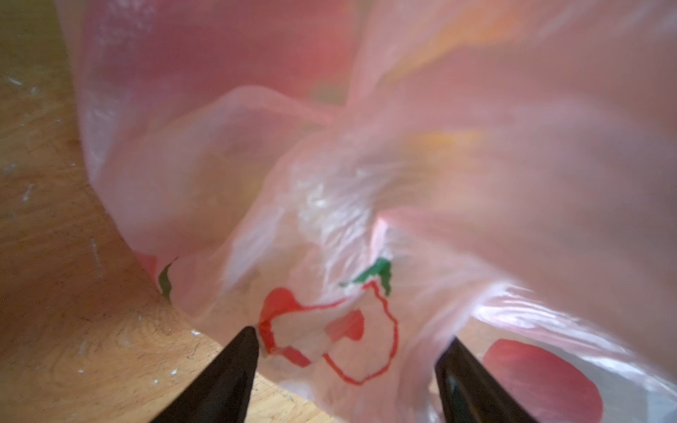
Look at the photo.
**How much distance separates the camera from the spot at (65, 317)? A rough figure will do.**
Somewhere near 13 cm.

**Are the camera and the spot at (108, 324) separated by more than 9 cm? Return a boolean.**
true

**How far from the camera would you say the spot at (166, 336) is? A rough figure will do.**
It's roughly 14 cm from the lens.

**Kindly provide the distance between the spot at (91, 293) and the spot at (73, 151). A rough figure will do.**
7 cm or so.

**Estimate the camera's range to the spot at (91, 293). A rough figure will do.**
Roughly 13 cm.

**Less than 6 cm between the lens and the spot at (73, 151)? Return a boolean.**
false

